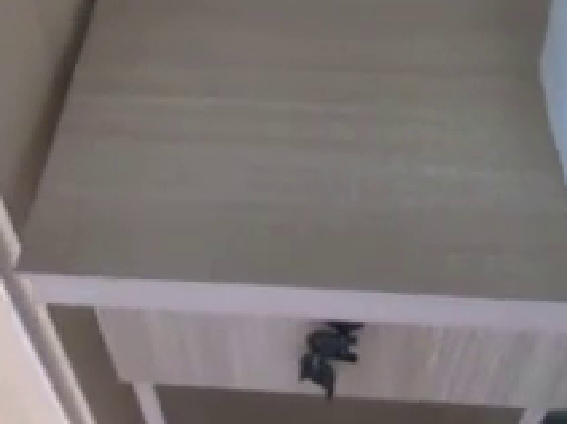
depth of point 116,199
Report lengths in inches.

about 19.8 inches

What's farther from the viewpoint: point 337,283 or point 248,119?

point 248,119

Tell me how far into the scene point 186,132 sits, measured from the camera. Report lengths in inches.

about 21.1 inches

